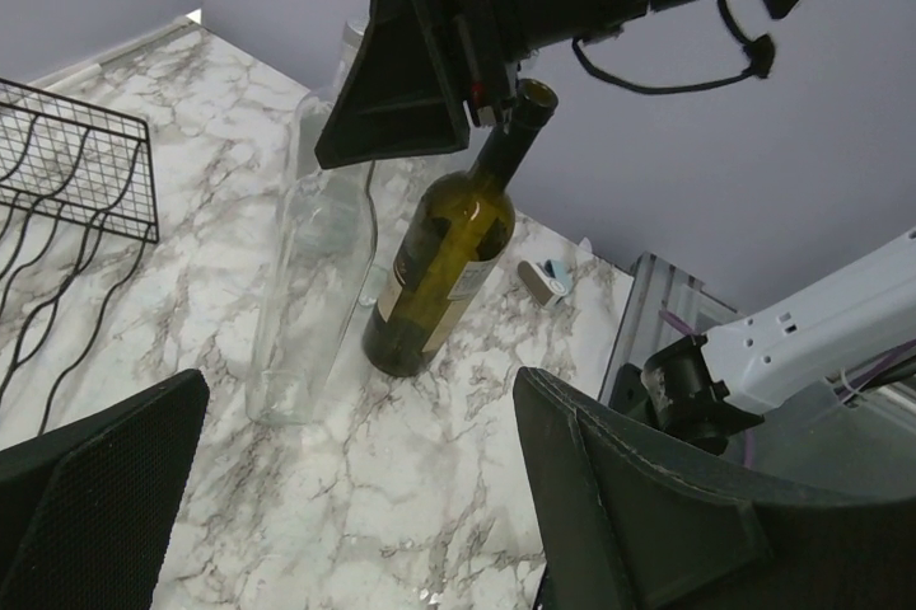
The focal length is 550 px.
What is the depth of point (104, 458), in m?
0.10
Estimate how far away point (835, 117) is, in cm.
55.9
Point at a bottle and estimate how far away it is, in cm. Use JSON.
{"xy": [457, 238], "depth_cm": 39.5}
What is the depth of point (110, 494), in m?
0.10
